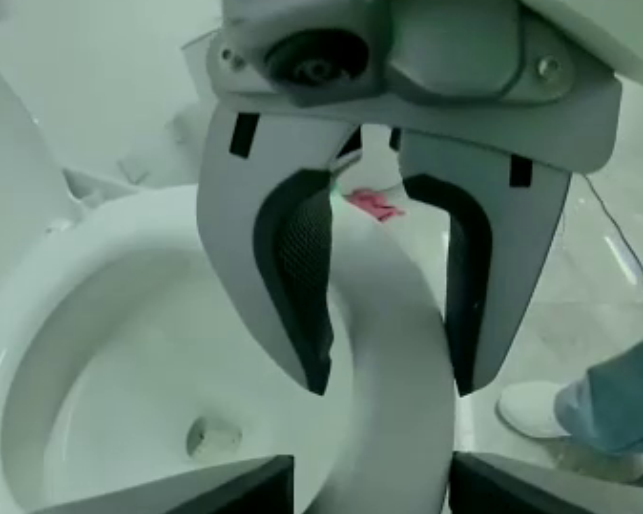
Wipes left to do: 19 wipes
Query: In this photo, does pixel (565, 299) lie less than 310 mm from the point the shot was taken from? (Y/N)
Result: N
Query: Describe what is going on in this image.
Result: A gripper with two curved, dark-lined jaws is positioned over the rim of a large white basin that looks like a toilet bowl. Something pink lies on the pale, shiny floor beyond it, and a person's foot and lower leg are visible on the right.
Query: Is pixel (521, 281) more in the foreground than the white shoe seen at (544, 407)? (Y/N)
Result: Y
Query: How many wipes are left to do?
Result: There are 19 wipes left to do.
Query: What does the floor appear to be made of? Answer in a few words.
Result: Shiny, pale tile
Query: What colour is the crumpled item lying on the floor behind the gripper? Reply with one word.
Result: Pink
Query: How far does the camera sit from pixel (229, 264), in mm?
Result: 119
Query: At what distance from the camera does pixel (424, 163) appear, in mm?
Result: 92
